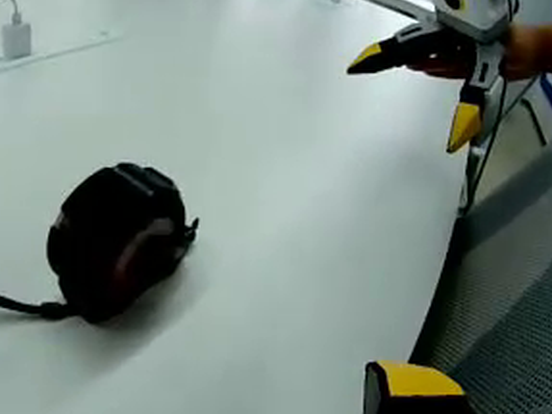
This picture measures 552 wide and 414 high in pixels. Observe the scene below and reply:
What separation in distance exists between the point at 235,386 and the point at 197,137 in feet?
0.901

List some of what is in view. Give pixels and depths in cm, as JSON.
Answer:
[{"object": "tape measure", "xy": [118, 239], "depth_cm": 19.4}]

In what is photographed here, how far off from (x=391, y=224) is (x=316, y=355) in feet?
0.592

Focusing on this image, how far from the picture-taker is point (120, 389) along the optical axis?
199 mm

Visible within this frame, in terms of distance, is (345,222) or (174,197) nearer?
(174,197)

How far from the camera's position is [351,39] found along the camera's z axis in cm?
99.1

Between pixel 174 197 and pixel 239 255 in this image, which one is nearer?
pixel 174 197

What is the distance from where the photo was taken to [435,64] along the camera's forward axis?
0.439m

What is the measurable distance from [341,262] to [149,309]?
0.530 ft

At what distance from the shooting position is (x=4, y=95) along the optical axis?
1.296 ft

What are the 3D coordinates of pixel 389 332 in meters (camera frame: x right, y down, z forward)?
(0.091, 0.092, 0.291)

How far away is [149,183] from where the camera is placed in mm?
214

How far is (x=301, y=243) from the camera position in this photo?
1.109 ft

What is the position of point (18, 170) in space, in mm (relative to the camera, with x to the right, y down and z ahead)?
(-225, -32, 306)

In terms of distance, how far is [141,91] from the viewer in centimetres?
47.6

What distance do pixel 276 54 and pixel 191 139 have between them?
0.375m

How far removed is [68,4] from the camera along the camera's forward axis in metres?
0.750

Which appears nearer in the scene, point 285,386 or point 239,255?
point 285,386
